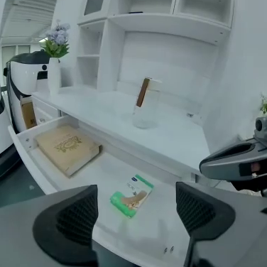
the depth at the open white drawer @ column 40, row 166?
11 inches
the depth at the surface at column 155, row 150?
11 inches
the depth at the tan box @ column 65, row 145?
13 inches
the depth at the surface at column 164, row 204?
11 inches
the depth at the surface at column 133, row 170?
14 inches
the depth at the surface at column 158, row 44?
25 inches
